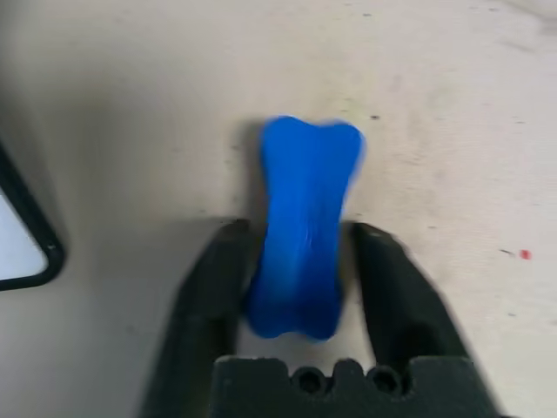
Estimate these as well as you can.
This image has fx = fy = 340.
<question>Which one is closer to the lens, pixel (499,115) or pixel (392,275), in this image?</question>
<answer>pixel (392,275)</answer>
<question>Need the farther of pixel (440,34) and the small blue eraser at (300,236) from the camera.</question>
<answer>pixel (440,34)</answer>
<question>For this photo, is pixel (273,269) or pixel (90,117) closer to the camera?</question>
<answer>pixel (273,269)</answer>
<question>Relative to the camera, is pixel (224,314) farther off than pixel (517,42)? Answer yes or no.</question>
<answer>no</answer>
